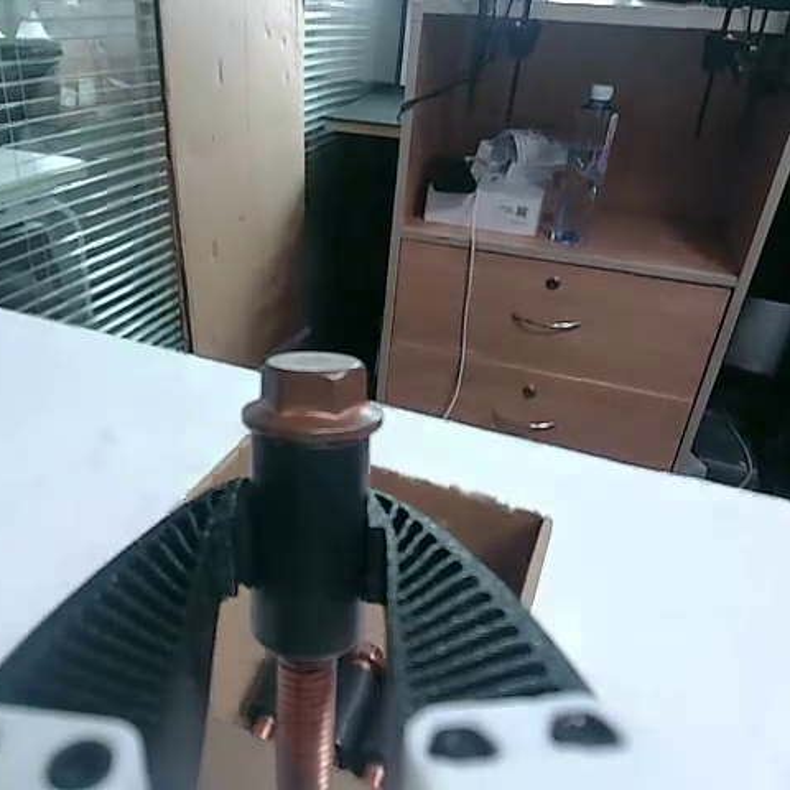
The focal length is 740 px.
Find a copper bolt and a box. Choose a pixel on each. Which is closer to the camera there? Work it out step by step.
Copper bolt: pixel (305, 682), depth: about 13.8 cm
Box: pixel (502, 535), depth: about 37.5 cm
Comparison: 13.8 < 37.5
Closer to the camera: copper bolt
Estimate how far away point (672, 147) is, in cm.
158.3
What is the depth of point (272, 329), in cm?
208.6
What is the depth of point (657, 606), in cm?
38.2
